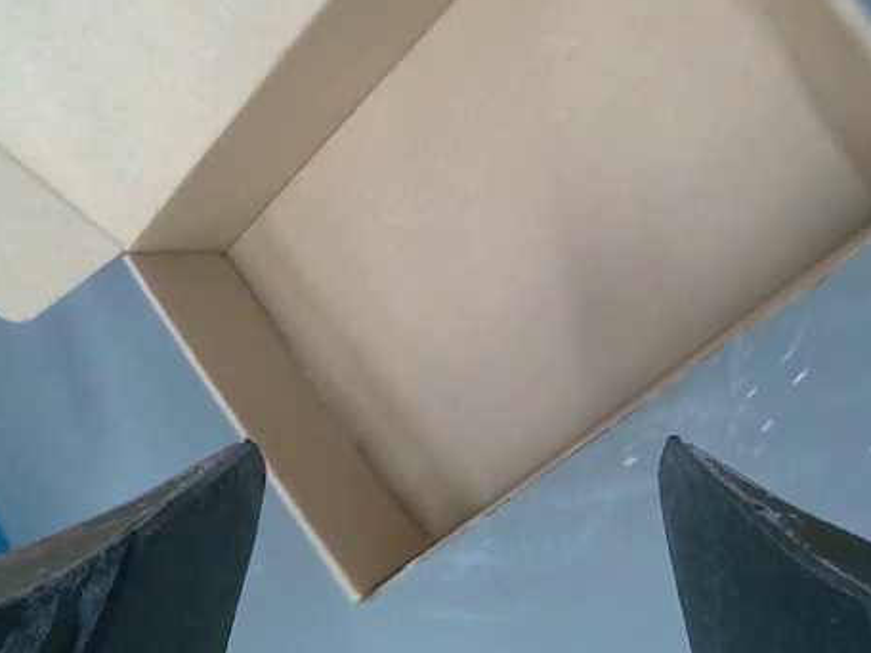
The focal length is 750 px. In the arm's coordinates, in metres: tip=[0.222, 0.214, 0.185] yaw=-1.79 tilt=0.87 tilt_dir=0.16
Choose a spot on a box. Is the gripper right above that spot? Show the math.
Box: at (566, 132)
Going straight down, the gripper lands at: (635, 375)
Offset right in the image ≈ -0.029 m
Offset up in the image ≈ 0.098 m
Image right, in the arm's axes = (cos(yaw), sin(yaw)) = (cos(-1.79), sin(-1.79)) = (-0.217, -0.976)
Image up, in the arm's axes = (-sin(yaw), cos(yaw)) = (0.976, -0.217)
Move = offset right × image right + offset up × image up = -0.029 × (-0.217, -0.976) + 0.098 × (0.976, -0.217) = (0.102, 0.007) m
Goal = tip + move = (0.222, 0.214) + (0.102, 0.007) = (0.324, 0.221) m
Length of the move = √(0.102² + 0.007²) = 0.102 m
Lined up (within 0.02 m)? 0.102 ≥ 0.02, so no
